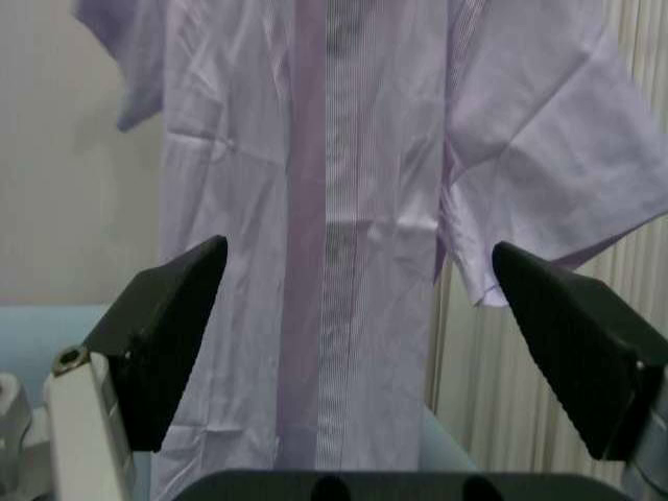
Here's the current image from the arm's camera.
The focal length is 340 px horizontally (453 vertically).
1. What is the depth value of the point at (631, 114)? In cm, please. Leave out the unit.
25.1
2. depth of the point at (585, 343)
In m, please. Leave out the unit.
0.086
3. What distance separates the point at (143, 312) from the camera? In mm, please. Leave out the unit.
84
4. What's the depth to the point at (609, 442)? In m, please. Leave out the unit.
0.080
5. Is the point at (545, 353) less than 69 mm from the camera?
no
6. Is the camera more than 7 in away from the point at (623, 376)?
no
